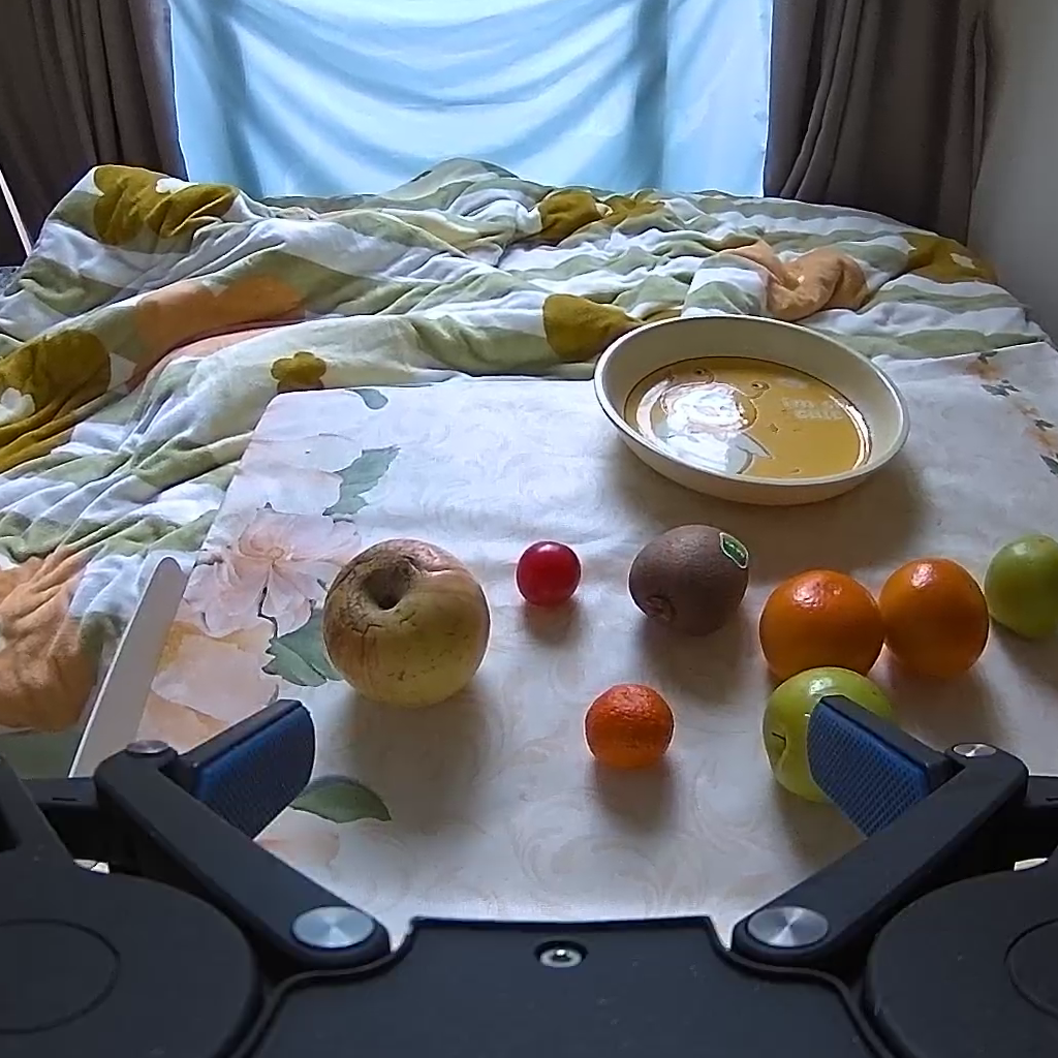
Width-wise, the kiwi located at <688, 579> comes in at 52 mm.
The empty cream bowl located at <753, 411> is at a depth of 486 mm.
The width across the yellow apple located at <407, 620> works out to 69 mm.
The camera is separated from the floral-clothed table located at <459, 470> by 451 mm.
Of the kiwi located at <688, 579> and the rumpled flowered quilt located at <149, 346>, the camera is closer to the kiwi.
